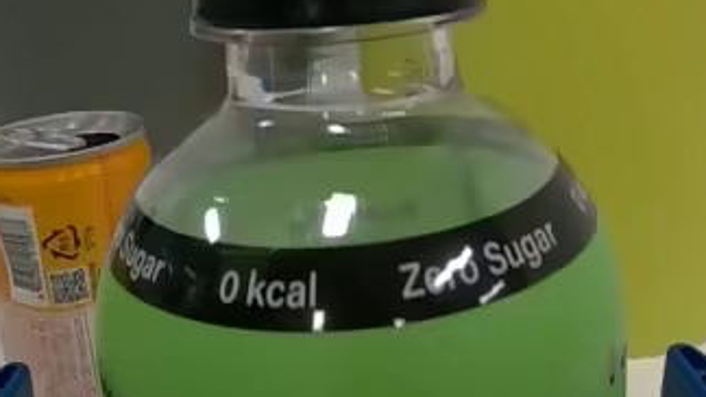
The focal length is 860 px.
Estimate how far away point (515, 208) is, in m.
0.083
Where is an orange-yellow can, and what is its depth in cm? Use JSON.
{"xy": [49, 208], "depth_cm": 23.7}
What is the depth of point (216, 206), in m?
0.084
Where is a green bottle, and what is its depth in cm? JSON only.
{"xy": [364, 393], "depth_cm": 7.5}
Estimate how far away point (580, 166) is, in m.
0.338
